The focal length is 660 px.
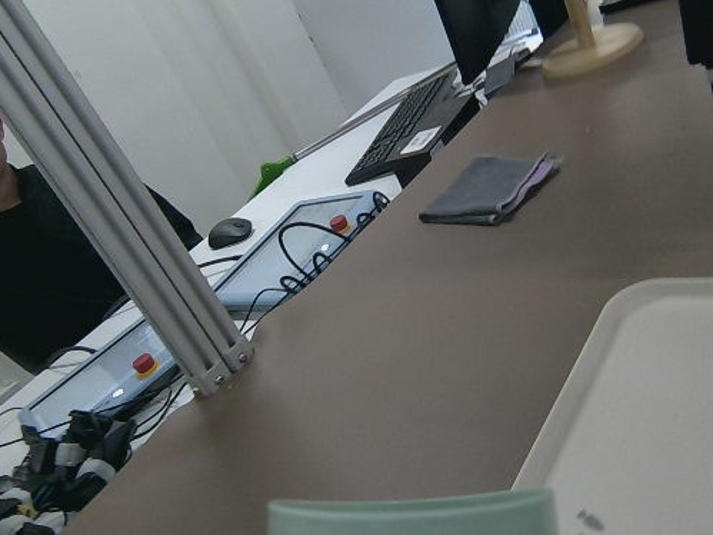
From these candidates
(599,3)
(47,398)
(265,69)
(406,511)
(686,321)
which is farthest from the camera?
(265,69)

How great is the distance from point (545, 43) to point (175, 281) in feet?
2.646

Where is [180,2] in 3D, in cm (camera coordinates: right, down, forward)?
(-68.8, -103.8, 259.8)

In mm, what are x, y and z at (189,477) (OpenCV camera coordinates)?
(-139, 174, 559)

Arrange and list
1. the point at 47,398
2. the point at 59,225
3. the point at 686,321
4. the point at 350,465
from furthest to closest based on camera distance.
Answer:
the point at 59,225, the point at 47,398, the point at 350,465, the point at 686,321

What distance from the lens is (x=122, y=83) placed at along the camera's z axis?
8.678ft

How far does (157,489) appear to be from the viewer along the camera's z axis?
567 millimetres

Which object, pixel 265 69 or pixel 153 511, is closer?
pixel 153 511

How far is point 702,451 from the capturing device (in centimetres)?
36.0

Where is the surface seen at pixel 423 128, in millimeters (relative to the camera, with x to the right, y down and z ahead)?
(121, -251, 1190)

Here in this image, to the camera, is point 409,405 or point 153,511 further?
point 153,511

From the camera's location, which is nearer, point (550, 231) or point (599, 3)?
point (550, 231)

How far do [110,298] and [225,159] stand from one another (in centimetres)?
143.4

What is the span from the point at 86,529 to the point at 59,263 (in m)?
1.141

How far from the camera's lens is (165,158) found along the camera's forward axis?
2.771 metres

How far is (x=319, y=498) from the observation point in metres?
0.469

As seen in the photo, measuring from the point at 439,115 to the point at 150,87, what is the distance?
187.2cm

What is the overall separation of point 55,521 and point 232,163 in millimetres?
2371

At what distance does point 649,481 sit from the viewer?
0.360 meters

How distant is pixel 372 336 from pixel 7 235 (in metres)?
1.249

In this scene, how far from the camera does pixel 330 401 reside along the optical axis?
1.833ft

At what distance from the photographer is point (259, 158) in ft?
9.537

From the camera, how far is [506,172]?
75.5 cm
